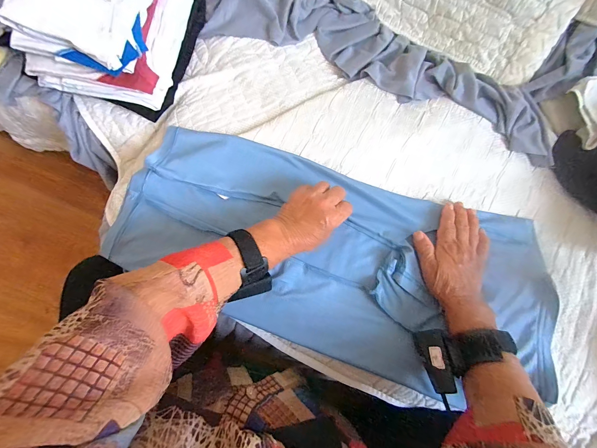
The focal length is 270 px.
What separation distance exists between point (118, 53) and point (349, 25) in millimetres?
395

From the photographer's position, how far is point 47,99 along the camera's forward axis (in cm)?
47.4

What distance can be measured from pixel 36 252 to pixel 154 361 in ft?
4.16

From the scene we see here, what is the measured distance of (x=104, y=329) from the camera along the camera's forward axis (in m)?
0.20

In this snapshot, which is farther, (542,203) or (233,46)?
(233,46)

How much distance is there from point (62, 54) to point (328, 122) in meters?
0.40

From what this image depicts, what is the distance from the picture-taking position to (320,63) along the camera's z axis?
0.49 metres

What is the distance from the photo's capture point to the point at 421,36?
0.52 meters

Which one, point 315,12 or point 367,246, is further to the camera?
point 315,12

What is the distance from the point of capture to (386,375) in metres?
0.36

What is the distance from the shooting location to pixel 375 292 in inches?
14.59

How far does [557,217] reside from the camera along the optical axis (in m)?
0.43

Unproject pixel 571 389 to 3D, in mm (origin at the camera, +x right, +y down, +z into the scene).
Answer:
(356, 216, 353)

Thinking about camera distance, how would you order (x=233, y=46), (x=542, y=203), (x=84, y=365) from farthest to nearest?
(x=233, y=46)
(x=542, y=203)
(x=84, y=365)

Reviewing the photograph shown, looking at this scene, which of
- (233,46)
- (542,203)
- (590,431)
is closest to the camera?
(590,431)

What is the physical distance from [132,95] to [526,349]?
707 millimetres

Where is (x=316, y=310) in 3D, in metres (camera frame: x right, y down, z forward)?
(0.025, 0.121, 0.380)

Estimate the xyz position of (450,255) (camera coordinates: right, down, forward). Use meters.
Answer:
(0.208, 0.043, 0.369)

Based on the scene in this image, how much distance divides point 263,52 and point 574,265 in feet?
1.99

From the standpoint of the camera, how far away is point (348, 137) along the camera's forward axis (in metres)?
0.44

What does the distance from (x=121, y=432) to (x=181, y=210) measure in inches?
11.04

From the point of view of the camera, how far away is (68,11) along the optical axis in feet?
1.25

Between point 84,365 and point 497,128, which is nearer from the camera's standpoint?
point 84,365
